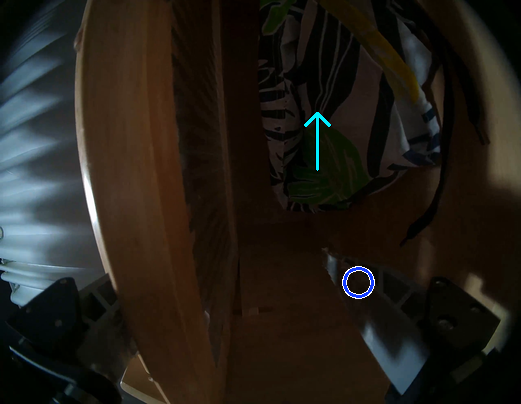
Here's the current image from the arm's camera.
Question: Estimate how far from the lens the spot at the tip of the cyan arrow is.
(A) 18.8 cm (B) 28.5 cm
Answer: A

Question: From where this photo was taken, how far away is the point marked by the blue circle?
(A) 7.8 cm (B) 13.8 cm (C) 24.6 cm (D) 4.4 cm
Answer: A

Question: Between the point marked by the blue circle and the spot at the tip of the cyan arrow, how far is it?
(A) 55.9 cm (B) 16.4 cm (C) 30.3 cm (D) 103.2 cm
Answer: B

